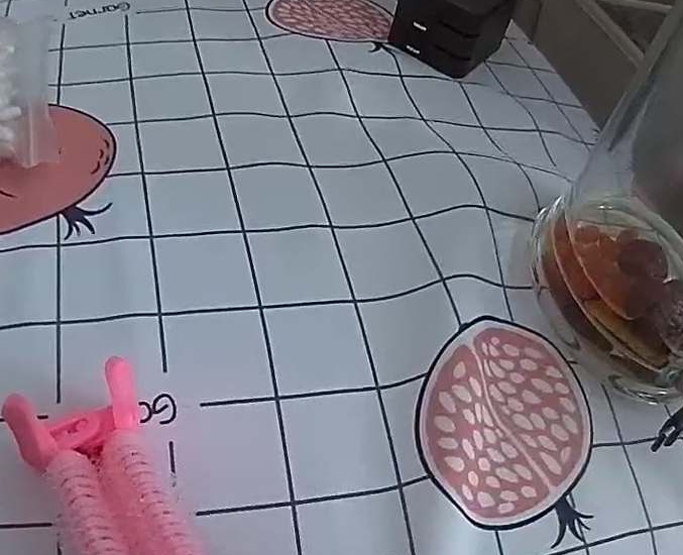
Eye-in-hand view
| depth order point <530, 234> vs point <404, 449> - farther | Point <530, 234>. |
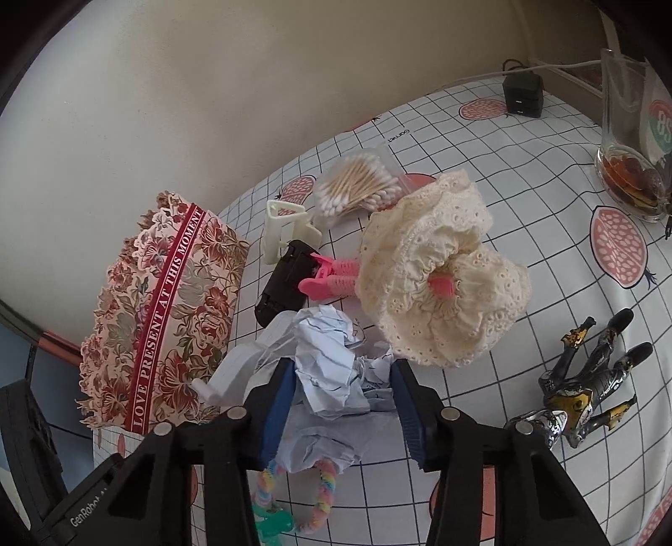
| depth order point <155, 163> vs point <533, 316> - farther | Point <155, 163>. |
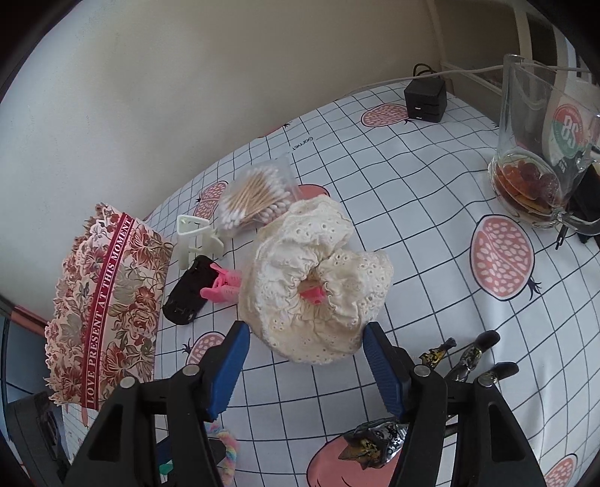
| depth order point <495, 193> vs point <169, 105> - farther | Point <169, 105>. |
